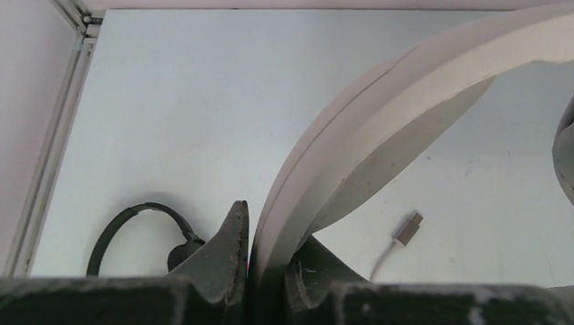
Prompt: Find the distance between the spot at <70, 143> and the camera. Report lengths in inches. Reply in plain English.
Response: In camera coordinates, the spot at <70, 143> has a depth of 22.4 inches.

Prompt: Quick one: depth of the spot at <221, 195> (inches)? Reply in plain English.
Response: The spot at <221, 195> is at a depth of 20.7 inches.

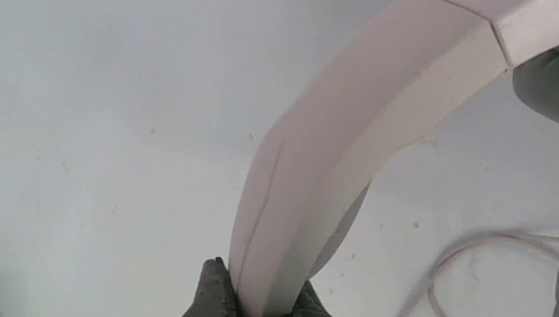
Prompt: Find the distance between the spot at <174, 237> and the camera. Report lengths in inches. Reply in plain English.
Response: In camera coordinates, the spot at <174, 237> has a depth of 15.4 inches.

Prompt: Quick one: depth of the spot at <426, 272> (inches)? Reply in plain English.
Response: The spot at <426, 272> is at a depth of 15.9 inches.

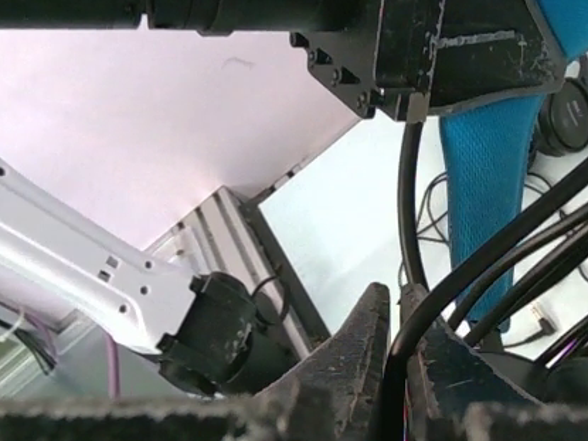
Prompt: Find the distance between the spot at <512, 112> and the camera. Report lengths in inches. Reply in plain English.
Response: In camera coordinates, the spot at <512, 112> has a depth of 8.6 inches.

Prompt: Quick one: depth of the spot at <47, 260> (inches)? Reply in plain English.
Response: The spot at <47, 260> is at a depth of 16.2 inches.

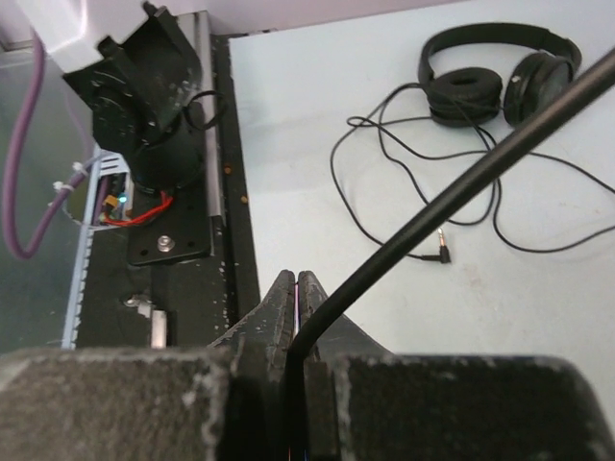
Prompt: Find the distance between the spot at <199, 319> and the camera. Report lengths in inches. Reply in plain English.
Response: In camera coordinates, the spot at <199, 319> has a depth of 12.5 inches.

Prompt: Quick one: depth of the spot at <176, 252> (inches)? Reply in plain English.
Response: The spot at <176, 252> is at a depth of 13.5 inches.

